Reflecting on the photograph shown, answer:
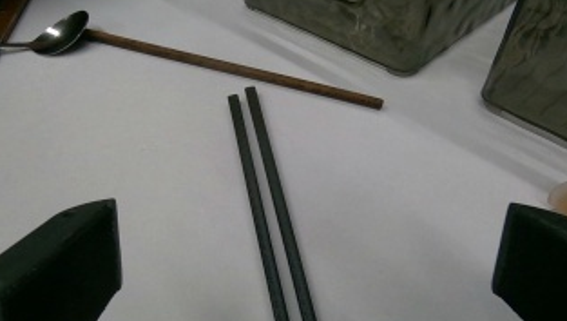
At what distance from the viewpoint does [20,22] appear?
321 mm

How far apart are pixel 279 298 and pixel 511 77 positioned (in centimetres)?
14.6

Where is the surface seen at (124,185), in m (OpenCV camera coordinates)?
(-0.078, 0.013, 0.189)

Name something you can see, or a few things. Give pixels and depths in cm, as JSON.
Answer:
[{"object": "spoon", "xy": [58, 35], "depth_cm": 27.8}]

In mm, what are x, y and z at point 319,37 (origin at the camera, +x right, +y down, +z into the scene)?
(23, -80, 264)

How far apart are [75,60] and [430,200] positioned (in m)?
0.25

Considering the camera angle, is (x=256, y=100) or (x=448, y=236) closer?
(x=448, y=236)

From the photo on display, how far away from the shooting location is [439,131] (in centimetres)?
19.8

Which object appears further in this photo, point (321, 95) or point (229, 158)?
point (321, 95)

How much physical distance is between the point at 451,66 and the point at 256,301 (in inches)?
6.88

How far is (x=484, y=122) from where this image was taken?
200 millimetres

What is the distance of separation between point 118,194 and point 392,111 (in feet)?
0.47

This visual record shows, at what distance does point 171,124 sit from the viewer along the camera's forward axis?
218 millimetres

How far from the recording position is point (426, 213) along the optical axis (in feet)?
0.54

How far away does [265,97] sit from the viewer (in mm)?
228

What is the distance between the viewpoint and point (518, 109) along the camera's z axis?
0.19m

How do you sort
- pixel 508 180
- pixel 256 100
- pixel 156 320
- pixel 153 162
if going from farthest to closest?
pixel 256 100 → pixel 153 162 → pixel 508 180 → pixel 156 320

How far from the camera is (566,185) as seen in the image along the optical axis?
165 mm
